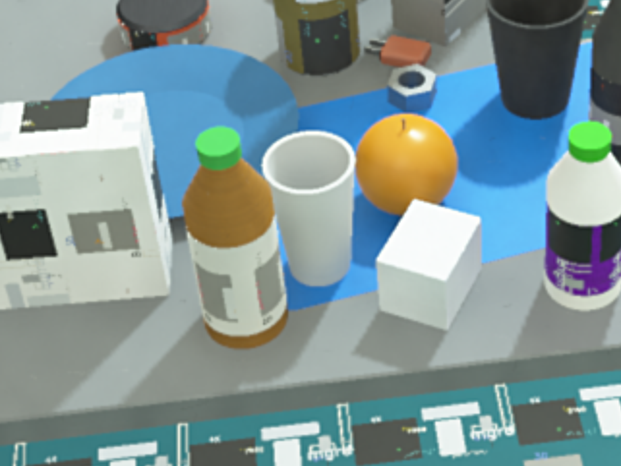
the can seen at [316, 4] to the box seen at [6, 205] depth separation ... 0.6 ft
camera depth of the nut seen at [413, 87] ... 4.5 ft
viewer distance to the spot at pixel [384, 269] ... 3.8 ft
